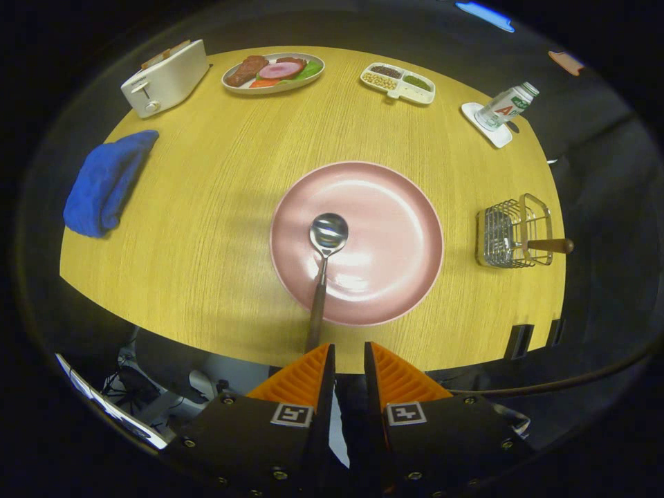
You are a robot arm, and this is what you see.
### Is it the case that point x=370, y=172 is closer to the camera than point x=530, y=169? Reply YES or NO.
YES

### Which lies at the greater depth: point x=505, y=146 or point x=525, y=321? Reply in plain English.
Between point x=525, y=321 and point x=505, y=146, the one that lies farther from the camera is point x=505, y=146.

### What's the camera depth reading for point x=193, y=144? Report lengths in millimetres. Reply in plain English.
Point x=193, y=144 appears at a camera distance of 266mm.

